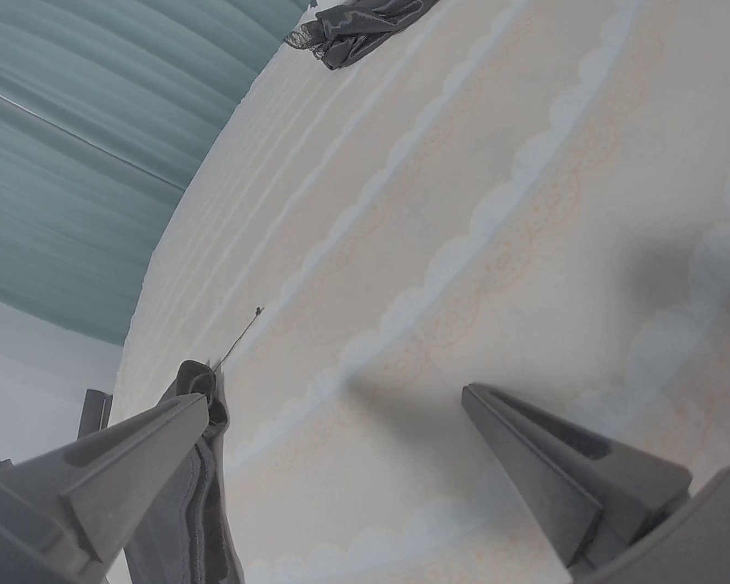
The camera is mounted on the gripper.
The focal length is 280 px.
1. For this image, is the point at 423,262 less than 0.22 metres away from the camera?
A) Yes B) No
A
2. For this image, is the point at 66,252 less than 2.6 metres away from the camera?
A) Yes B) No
A
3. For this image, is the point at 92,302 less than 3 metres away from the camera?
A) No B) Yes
B
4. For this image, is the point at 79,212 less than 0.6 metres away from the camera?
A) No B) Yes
A
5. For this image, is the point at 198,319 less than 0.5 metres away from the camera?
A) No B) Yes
B
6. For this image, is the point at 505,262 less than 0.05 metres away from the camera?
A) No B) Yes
A
